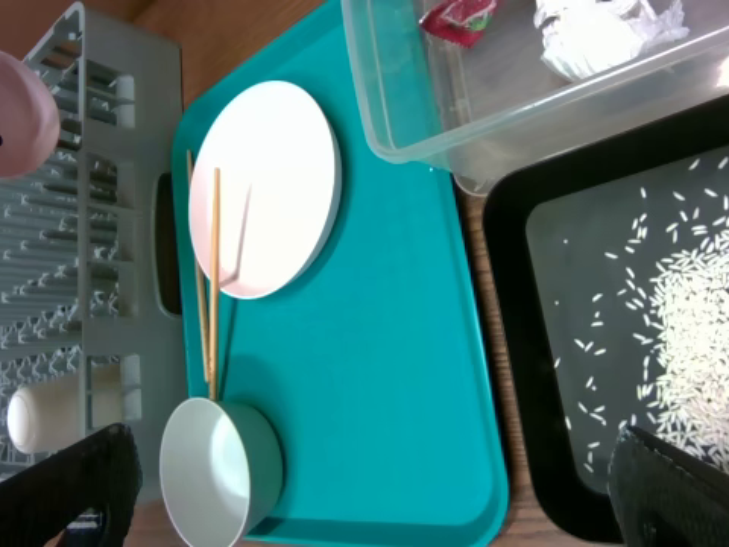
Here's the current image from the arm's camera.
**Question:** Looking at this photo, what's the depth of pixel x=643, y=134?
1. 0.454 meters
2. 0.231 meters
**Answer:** 2

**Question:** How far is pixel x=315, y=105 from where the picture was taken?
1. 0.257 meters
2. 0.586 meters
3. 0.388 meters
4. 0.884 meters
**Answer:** 3

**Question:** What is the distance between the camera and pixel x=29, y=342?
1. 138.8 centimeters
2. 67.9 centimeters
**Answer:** 2

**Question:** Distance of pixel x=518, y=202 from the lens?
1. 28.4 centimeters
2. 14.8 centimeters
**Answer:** 1

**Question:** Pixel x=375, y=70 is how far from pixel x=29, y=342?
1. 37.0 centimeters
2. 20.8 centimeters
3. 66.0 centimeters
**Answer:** 3

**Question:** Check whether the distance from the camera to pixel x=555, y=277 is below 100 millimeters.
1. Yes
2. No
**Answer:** 2

